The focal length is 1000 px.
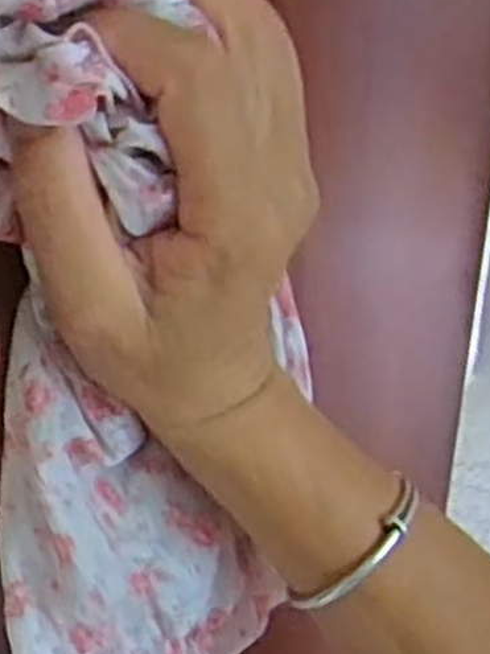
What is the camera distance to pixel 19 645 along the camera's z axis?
13.01 inches

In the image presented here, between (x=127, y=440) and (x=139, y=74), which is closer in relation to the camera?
(x=139, y=74)

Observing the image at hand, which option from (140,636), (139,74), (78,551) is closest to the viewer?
(139,74)

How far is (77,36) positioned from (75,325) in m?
0.076

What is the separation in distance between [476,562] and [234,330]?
4.80 inches

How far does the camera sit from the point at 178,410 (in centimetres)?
30.7

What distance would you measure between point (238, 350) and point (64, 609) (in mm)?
108

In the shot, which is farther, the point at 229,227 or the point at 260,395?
the point at 260,395

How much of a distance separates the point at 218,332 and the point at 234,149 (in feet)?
0.174

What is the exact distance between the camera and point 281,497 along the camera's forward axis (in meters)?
0.321

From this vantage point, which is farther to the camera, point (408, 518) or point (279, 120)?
point (408, 518)

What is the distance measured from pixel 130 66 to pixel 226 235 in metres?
0.049

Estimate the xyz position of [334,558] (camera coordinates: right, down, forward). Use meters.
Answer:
(0.030, 0.077, 0.326)

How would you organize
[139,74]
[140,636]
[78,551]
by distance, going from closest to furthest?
[139,74]
[78,551]
[140,636]

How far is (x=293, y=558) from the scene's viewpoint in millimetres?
330

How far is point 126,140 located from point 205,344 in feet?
0.208

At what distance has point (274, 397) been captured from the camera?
0.329 m

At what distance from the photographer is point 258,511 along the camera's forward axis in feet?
1.073

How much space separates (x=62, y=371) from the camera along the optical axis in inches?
12.57

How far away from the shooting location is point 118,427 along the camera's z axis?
32.3cm

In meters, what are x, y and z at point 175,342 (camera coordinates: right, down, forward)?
(-0.020, 0.005, 0.288)

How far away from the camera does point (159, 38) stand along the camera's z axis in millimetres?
258

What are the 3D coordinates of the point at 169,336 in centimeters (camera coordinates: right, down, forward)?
(-2.2, 0.3, 28.5)
